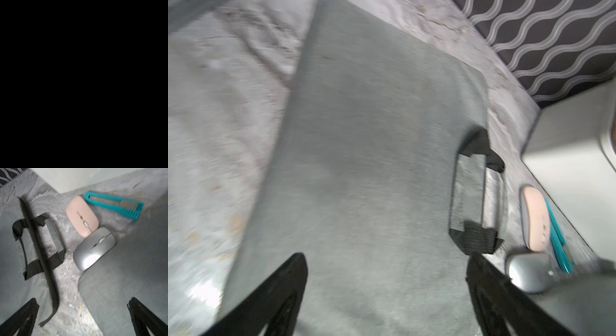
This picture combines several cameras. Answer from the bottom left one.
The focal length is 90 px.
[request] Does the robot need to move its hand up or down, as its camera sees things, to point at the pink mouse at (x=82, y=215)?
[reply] up
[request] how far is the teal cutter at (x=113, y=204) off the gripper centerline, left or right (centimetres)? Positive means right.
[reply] +5.8
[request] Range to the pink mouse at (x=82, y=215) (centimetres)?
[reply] 21.5
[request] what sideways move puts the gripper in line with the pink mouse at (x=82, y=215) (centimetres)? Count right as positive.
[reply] -1.0
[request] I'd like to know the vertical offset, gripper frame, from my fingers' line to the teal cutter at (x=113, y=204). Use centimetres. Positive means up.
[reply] +8.2
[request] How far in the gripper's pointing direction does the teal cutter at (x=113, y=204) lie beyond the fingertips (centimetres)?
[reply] 15.8
